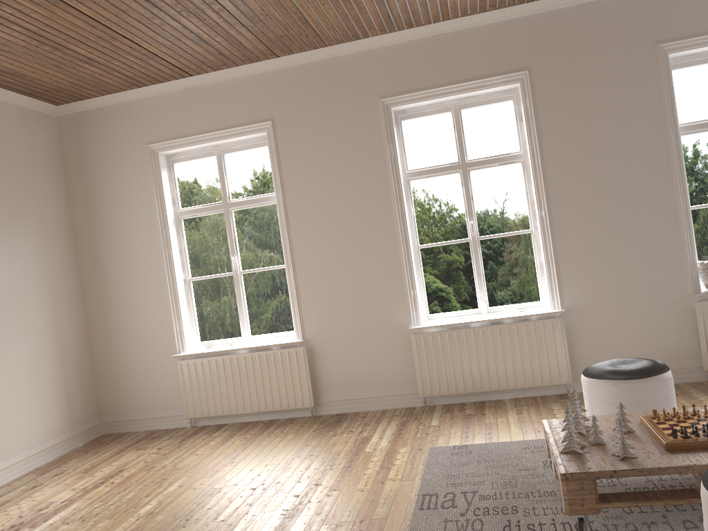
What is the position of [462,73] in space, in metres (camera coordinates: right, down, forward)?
(0.89, -1.56, 4.99)

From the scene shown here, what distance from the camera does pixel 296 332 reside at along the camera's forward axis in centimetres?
539

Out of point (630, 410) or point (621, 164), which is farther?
point (621, 164)

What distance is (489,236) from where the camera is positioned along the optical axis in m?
5.18

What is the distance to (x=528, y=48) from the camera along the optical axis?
488 cm

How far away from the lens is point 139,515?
3.55 meters

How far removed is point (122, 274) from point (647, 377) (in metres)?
4.44

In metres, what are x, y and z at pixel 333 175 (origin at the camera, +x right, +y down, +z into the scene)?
(-0.17, -0.76, 5.24)

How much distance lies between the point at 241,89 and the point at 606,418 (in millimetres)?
3951

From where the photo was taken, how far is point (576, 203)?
15.9 feet

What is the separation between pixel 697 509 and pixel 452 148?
3.35 meters

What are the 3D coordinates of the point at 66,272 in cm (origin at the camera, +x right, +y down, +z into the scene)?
(-263, 6, 561)

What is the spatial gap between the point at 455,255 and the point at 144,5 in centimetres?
303

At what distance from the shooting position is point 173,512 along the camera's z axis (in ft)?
11.5

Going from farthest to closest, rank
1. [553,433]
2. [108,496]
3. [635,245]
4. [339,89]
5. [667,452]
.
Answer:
[339,89] → [635,245] → [108,496] → [553,433] → [667,452]

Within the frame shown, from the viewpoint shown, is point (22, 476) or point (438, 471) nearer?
point (438, 471)

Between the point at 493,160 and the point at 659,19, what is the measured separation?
1600mm

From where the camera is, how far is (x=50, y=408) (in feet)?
17.0

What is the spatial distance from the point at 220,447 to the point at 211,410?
77 centimetres

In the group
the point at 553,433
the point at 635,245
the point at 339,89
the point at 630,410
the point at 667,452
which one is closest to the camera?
the point at 667,452

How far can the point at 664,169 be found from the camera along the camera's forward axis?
470cm

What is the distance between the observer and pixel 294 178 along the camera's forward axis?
5.31m

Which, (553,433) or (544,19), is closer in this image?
(553,433)
